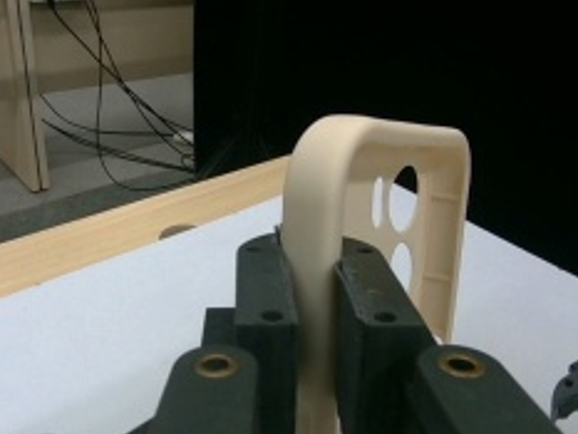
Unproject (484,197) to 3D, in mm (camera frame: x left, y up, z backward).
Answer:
(-400, 39, -1129)

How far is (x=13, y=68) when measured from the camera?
1516 mm

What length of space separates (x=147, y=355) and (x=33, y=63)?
1.440 m

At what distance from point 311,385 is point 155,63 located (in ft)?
6.098

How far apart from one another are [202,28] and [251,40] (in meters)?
0.130

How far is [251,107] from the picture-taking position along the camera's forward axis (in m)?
1.497

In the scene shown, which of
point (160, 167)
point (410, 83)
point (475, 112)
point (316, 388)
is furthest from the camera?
point (160, 167)

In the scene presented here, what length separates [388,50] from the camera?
47.23 inches

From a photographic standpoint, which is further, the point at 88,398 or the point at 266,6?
the point at 266,6

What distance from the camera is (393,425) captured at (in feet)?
0.265

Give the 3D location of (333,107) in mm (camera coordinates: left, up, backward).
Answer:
(-109, 270, -1362)

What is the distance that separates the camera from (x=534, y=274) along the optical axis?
1.669 ft

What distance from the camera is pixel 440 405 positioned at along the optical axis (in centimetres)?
6.4

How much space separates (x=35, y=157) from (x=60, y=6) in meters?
0.463

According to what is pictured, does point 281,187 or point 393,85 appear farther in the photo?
point 393,85

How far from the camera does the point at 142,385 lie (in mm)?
340

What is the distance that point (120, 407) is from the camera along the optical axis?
0.323m

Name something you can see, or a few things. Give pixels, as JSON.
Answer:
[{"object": "case wall", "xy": [380, 194]}]
